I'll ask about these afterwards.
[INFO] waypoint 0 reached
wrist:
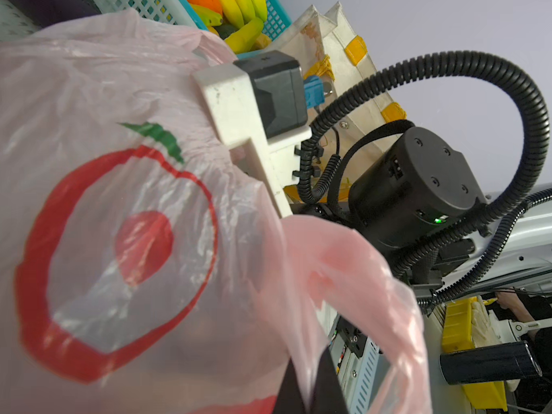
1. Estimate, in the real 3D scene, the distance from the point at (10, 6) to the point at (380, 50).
The Euclidean distance from the point at (10, 6) to the point at (380, 50) measures 633 millimetres.
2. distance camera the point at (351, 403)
Relative to the camera, the point at (351, 403) sits at a depth of 426 millimetres.
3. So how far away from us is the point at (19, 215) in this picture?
Seen from the camera, the point at (19, 215) lies at a depth of 76 millimetres.
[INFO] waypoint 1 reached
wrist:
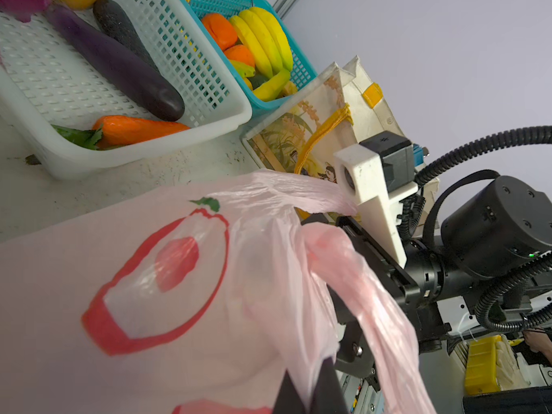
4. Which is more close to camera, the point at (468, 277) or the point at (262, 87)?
Measured from the camera, the closer of the point at (468, 277) and the point at (262, 87) is the point at (468, 277).
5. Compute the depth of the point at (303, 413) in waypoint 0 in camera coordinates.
The depth of the point at (303, 413) in waypoint 0 is 65 millimetres.
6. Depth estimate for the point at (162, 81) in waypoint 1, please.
Relative to the camera, the point at (162, 81) in waypoint 1 sits at a depth of 390 millimetres.
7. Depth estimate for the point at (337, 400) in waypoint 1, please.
The z-distance from the camera to the point at (337, 400) in waypoint 1 is 66 millimetres.
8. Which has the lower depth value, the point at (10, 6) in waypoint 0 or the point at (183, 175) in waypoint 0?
Checking the point at (10, 6) in waypoint 0 against the point at (183, 175) in waypoint 0, the one with less depth is the point at (183, 175) in waypoint 0.
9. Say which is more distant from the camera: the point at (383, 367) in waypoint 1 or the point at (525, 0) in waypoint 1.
Between the point at (383, 367) in waypoint 1 and the point at (525, 0) in waypoint 1, the one lying at greater depth is the point at (525, 0) in waypoint 1.
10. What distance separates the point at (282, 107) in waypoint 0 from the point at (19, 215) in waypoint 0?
The 3D distance between the point at (282, 107) in waypoint 0 and the point at (19, 215) in waypoint 0 comes to 90 millimetres.
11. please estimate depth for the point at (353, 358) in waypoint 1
Looking through the camera, the point at (353, 358) in waypoint 1 is about 180 millimetres away.
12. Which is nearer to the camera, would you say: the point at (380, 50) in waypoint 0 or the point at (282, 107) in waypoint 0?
Out of the point at (380, 50) in waypoint 0 and the point at (282, 107) in waypoint 0, closest to the camera is the point at (282, 107) in waypoint 0.
